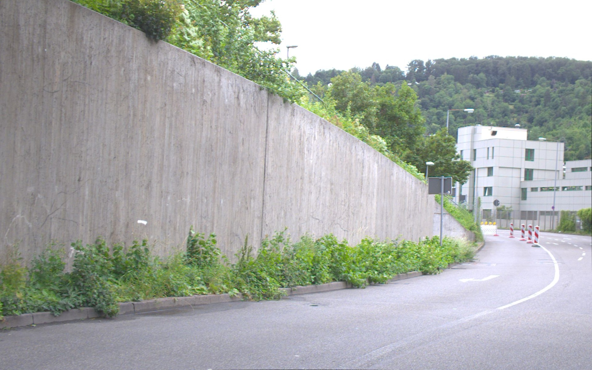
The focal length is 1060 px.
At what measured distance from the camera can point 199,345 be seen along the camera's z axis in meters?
10.0

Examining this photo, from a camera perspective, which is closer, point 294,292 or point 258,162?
point 294,292

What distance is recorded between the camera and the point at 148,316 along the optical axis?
13.3m

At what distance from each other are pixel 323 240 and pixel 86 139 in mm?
8978

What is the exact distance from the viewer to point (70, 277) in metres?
12.5

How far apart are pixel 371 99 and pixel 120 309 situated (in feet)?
129

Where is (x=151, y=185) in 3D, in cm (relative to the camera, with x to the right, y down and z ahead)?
(-215, 6, 1592)

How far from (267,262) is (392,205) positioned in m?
14.6

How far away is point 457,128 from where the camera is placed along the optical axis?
7716cm

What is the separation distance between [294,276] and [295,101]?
4648 mm

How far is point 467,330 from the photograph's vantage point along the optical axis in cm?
1245

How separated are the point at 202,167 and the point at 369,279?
16.2ft

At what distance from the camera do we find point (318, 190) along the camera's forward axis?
75.1ft

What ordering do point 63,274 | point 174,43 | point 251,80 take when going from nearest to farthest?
point 63,274 < point 174,43 < point 251,80

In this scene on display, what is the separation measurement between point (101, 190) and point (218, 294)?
2217 mm

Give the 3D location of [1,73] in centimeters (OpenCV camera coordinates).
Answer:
(-351, -128, 1266)

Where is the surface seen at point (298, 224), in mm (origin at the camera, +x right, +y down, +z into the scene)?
(101, 877, 21689)

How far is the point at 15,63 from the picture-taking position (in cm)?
1290

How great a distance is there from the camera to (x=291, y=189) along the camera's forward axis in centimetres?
2116

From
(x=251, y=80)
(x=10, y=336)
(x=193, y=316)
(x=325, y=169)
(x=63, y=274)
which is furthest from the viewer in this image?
(x=325, y=169)

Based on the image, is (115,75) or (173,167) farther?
(173,167)

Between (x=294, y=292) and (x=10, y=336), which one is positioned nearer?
(x=10, y=336)

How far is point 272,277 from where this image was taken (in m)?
16.5
